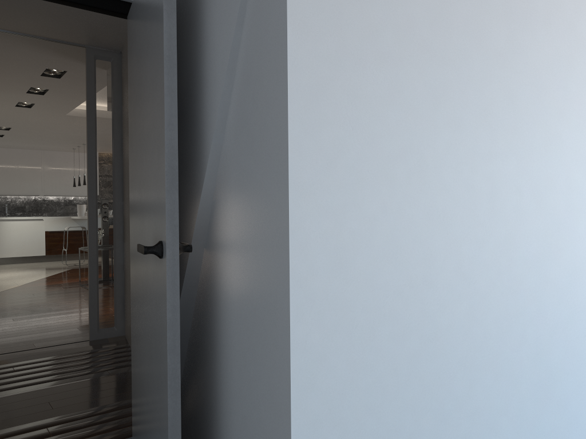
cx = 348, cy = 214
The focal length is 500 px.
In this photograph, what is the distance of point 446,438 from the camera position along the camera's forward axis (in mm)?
1440

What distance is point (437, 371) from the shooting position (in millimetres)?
1422

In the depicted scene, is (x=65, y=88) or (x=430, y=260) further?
(x=65, y=88)

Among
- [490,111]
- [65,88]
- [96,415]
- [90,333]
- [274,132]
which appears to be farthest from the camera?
[65,88]

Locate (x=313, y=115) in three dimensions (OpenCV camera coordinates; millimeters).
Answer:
(-83, -239, 1219)

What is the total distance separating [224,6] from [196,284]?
105cm

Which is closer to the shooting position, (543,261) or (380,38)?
(380,38)

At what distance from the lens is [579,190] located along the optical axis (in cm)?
175

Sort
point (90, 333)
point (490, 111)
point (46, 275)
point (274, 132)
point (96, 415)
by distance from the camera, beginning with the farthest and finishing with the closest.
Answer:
point (46, 275) > point (90, 333) > point (96, 415) > point (490, 111) > point (274, 132)

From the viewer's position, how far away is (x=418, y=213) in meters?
1.39

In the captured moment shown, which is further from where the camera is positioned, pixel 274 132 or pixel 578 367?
pixel 578 367

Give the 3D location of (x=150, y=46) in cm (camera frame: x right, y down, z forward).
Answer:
(-72, -62, 184)

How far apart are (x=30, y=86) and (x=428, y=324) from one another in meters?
5.88

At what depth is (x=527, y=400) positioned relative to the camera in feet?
5.31

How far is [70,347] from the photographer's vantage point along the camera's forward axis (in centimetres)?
406

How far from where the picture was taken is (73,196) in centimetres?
1174

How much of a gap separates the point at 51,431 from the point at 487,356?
2232 millimetres

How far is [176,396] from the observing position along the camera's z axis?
1.63 m

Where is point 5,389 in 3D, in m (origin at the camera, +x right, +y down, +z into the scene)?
(-2.12, 1.08, 3.11)

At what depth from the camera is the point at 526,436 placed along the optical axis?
1614 mm

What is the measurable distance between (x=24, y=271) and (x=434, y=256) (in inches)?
402

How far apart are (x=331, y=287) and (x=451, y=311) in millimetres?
407

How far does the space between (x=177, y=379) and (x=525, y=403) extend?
112 cm
